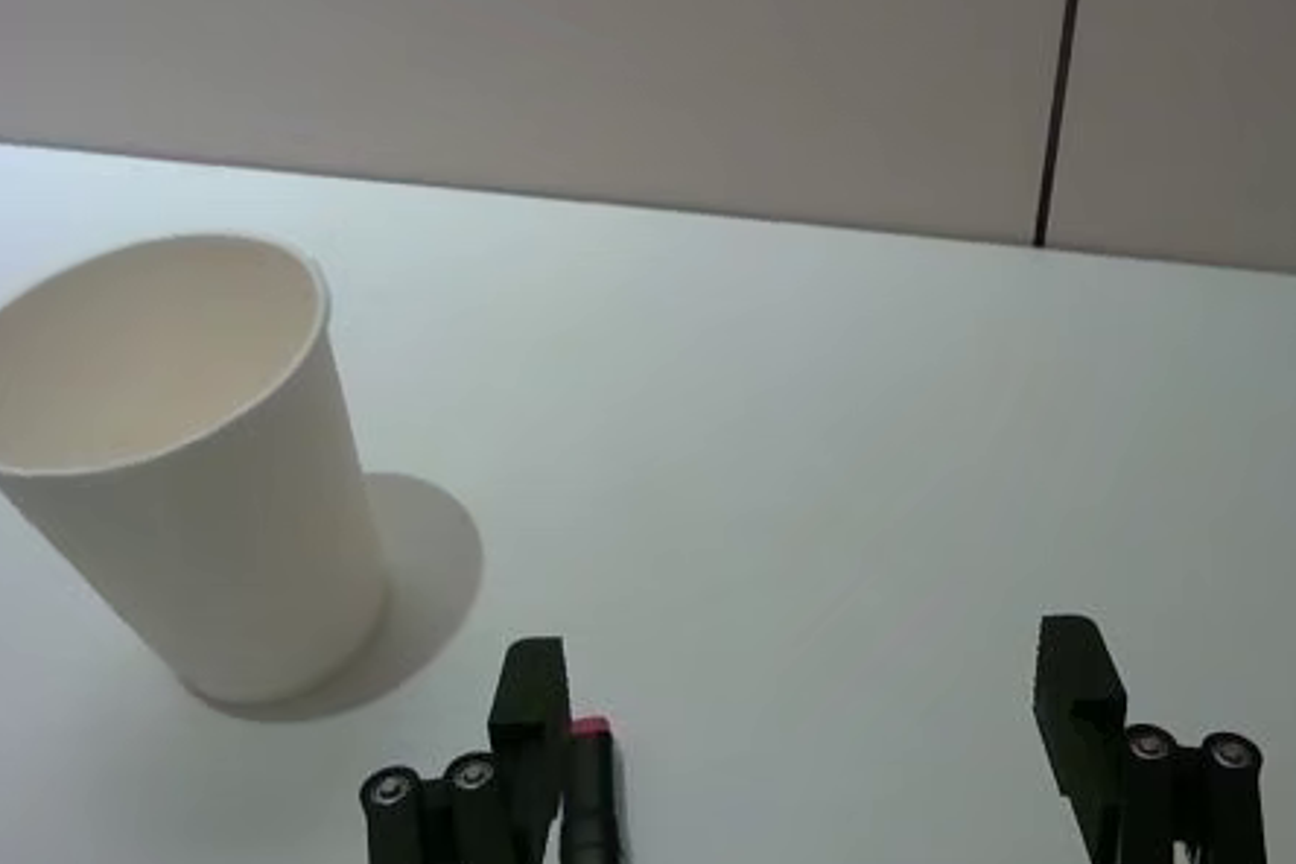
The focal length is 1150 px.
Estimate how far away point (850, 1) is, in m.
0.419
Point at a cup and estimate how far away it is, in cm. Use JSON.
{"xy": [147, 398], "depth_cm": 31.6}
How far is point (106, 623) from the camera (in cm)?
35.2
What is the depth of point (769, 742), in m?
0.318
